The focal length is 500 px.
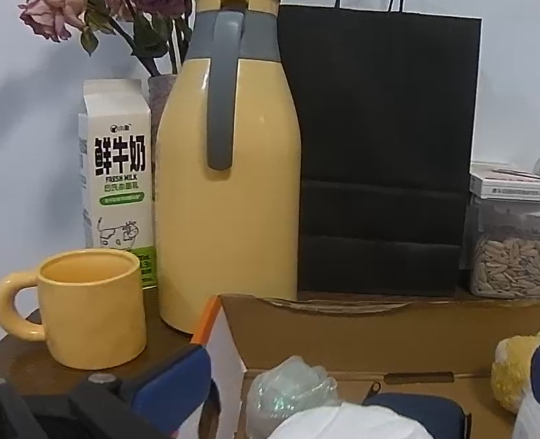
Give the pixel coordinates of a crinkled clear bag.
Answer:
(290, 390)

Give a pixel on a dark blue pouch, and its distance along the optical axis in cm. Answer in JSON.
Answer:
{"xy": [428, 410], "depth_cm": 28.9}

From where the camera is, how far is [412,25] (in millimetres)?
513

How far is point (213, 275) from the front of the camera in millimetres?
440

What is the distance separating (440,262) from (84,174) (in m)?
0.417

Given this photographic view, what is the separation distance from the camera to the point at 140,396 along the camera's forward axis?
0.348 feet

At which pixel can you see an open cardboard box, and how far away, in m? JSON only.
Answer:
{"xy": [408, 329], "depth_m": 0.375}

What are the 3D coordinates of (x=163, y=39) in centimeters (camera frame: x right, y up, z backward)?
(-12.8, 20.4, -54.5)

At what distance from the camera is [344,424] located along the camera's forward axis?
0.251 m

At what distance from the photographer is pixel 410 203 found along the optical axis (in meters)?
0.551

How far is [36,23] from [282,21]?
0.272 metres

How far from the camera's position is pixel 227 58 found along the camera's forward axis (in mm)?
366

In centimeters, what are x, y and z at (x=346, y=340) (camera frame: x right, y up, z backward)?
(5.8, -9.4, -37.9)

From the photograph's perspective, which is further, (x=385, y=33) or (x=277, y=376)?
(x=385, y=33)

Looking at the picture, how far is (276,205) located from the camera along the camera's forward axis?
447 millimetres

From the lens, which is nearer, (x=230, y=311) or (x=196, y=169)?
(x=230, y=311)

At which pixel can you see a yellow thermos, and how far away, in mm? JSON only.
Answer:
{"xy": [226, 171], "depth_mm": 417}

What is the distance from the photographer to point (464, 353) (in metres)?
0.377

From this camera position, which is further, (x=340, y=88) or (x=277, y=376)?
(x=340, y=88)

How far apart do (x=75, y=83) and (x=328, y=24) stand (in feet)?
1.267

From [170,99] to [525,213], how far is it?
0.397m
